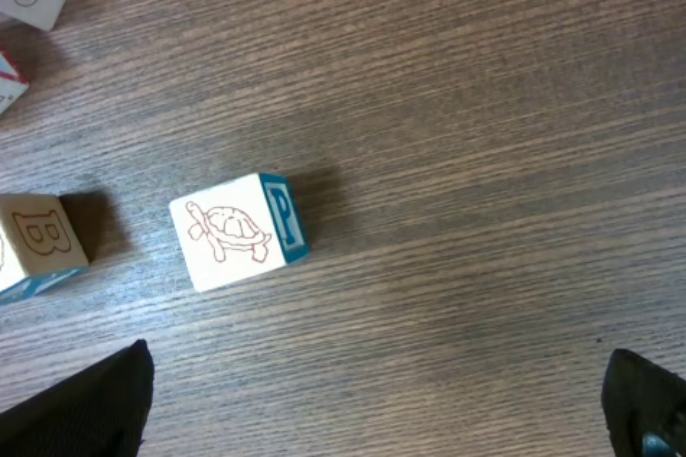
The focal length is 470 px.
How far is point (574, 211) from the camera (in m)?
0.16
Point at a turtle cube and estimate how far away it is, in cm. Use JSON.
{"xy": [236, 217], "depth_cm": 14.2}
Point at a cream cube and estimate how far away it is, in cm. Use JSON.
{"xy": [2, 249], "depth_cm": 15.0}
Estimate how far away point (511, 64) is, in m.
0.16
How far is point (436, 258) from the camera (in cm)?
16.6
